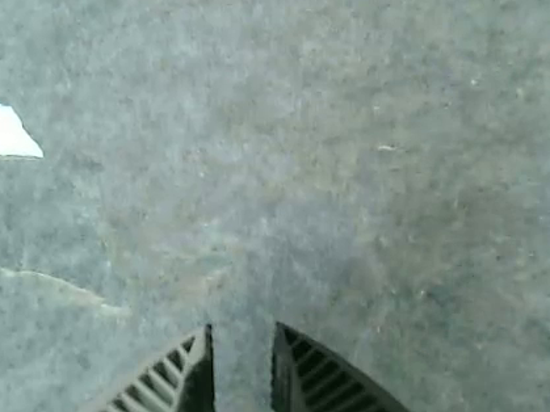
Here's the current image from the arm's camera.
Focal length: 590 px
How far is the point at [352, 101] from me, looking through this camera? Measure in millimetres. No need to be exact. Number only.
177
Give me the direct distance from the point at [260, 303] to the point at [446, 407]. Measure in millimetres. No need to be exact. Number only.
54
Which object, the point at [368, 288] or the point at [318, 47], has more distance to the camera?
point at [318, 47]
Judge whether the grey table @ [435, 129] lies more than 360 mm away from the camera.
No
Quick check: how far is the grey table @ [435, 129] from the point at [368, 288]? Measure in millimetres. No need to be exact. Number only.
51
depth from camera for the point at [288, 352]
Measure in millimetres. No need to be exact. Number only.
120
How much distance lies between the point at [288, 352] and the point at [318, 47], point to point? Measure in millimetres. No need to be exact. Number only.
100
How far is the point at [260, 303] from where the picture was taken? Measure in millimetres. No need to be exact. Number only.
157
